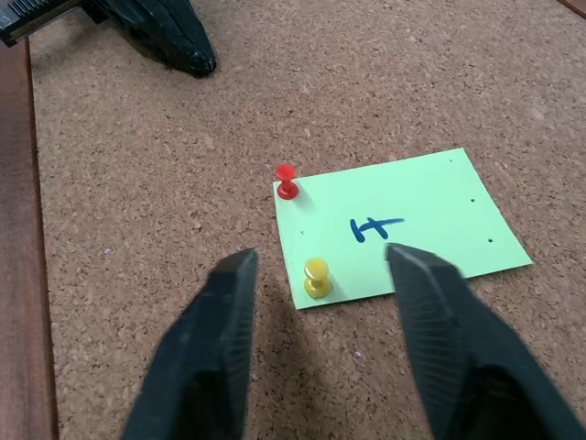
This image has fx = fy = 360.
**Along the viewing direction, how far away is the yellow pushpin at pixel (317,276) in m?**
0.108

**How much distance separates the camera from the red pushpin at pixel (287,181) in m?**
0.129

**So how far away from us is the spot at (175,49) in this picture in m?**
0.162

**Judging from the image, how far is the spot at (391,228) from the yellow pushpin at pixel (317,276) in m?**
0.034

